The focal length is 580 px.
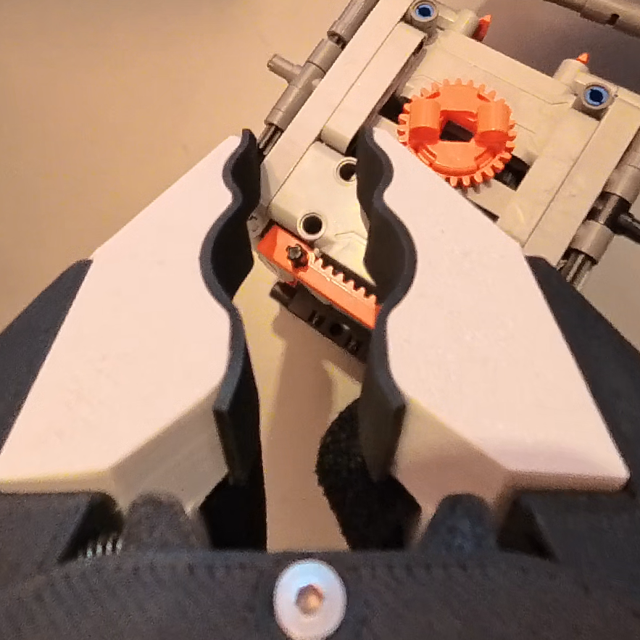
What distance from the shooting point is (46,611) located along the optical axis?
0.180ft

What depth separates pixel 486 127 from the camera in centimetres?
13.1

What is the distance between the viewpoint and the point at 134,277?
0.293 ft

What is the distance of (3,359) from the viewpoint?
78mm

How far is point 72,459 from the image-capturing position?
68 mm

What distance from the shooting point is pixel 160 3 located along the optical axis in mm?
261

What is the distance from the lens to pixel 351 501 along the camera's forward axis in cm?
23.4

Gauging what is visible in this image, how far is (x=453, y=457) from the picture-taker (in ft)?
0.231
